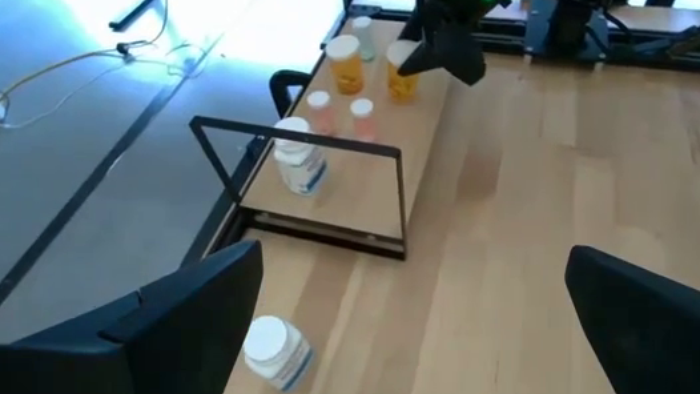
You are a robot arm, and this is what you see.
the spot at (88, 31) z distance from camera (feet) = 8
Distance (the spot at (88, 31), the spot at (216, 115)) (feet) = 4
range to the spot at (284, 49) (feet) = 7
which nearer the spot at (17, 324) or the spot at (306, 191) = spot at (306, 191)
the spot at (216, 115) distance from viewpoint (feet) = 6
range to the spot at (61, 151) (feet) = 6
